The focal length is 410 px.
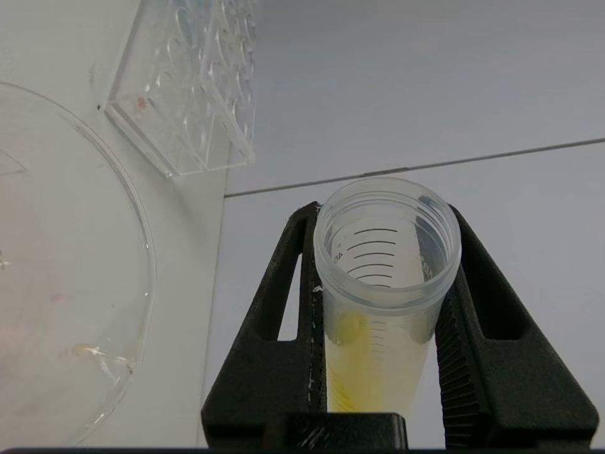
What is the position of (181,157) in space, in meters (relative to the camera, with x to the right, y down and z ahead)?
(-0.100, -0.058, 0.355)

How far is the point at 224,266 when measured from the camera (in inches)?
15.98

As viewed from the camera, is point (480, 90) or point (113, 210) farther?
point (480, 90)

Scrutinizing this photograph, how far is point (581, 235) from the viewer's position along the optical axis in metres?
0.316

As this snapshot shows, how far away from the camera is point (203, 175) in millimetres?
413

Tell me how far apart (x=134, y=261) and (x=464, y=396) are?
265 millimetres

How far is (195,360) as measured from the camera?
1.149 feet

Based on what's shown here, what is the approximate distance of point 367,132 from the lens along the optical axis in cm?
42.2

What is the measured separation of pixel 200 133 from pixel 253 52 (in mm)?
240

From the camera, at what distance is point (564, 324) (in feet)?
0.962

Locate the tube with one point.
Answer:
(384, 278)

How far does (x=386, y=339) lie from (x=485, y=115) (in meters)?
0.361

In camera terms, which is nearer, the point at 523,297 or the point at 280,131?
the point at 523,297

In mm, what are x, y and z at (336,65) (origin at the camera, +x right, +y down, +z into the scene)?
(40, -189, 479)

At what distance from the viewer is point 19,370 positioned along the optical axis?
19.9 cm

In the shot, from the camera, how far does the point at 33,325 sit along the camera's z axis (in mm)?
211

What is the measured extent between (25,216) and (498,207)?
33.6 cm

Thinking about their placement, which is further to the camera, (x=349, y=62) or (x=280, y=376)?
(x=349, y=62)
